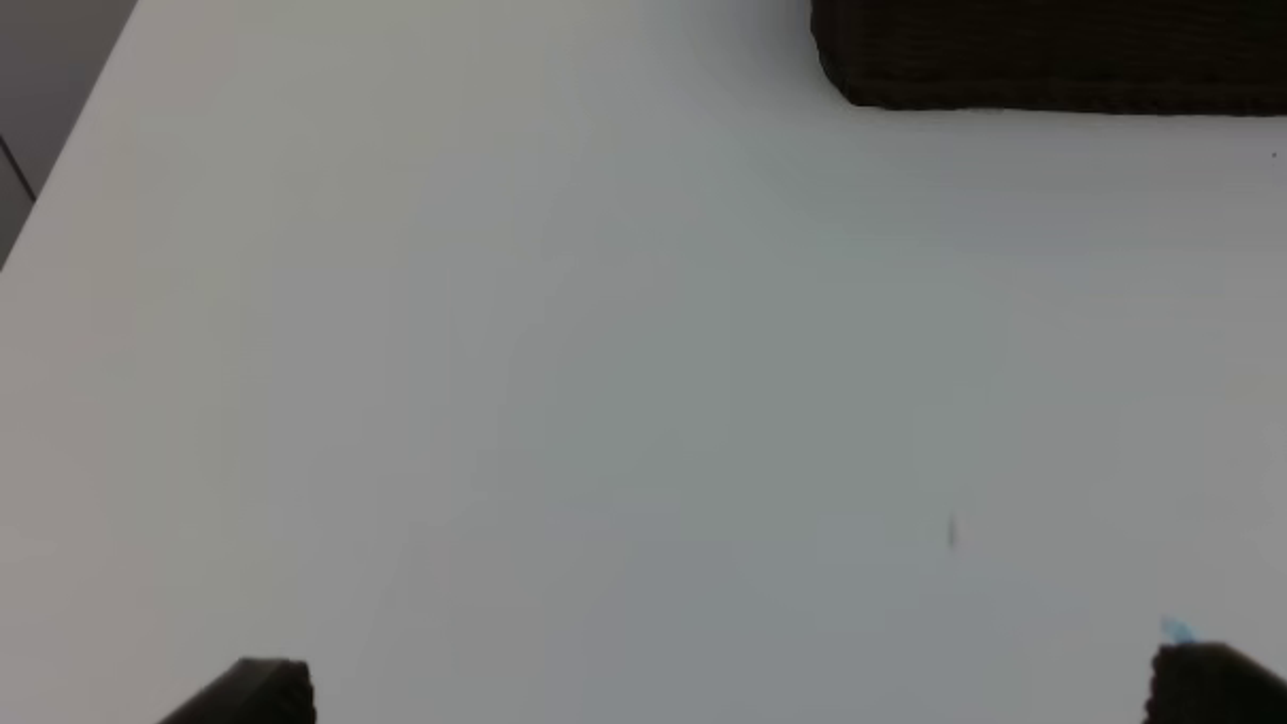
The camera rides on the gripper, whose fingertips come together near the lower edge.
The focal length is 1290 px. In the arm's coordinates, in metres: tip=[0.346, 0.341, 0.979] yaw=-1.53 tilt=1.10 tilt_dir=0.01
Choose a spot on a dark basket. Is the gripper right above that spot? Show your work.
Dark basket: pixel (1064, 20)
Spot straight below the gripper: below the picture
Gap right in the picture: about 0.145 m
Gap up in the picture: about 0.347 m
Picture right, in the arm's axes = (cos(yaw), sin(yaw)) = (cos(-1.53), sin(-1.53)) = (0.041, -0.999)
Picture up, in the arm's axes = (-sin(yaw), cos(yaw)) = (0.999, 0.041)
Move = gap right * picture right + gap up * picture up = 0.145 * (0.041, -0.999) + 0.347 * (0.999, 0.041) = (0.353, -0.131) m
Target = tip + move = (0.346, 0.341) + (0.353, -0.131) = (0.699, 0.210) m
Length of the move = sqrt(0.353^2 + (-0.131)^2) = 0.377 m
Lined up (within 0.02 m)? 0.377 >= 0.02, so no
